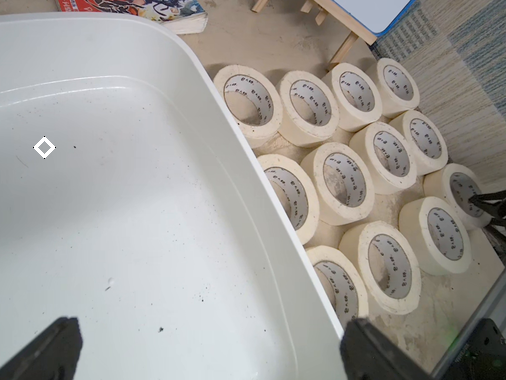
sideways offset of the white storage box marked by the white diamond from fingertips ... left: 7.2 inches
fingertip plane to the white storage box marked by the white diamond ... 8.5 inches
